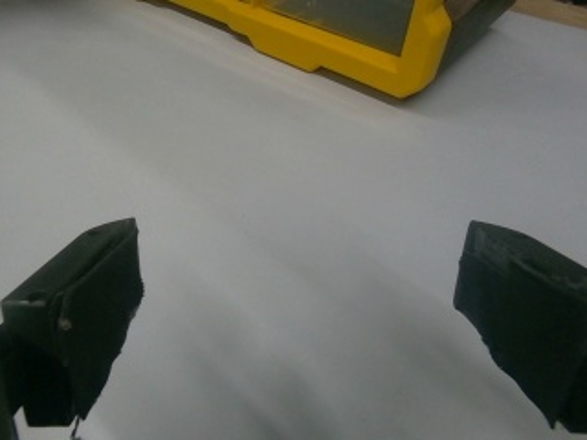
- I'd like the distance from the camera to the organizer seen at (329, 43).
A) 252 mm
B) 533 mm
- A) 252 mm
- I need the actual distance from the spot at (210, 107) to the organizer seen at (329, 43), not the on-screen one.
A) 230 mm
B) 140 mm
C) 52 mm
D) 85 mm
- D) 85 mm
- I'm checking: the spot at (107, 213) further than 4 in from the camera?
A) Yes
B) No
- A) Yes
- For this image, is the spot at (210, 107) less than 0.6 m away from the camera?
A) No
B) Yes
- B) Yes
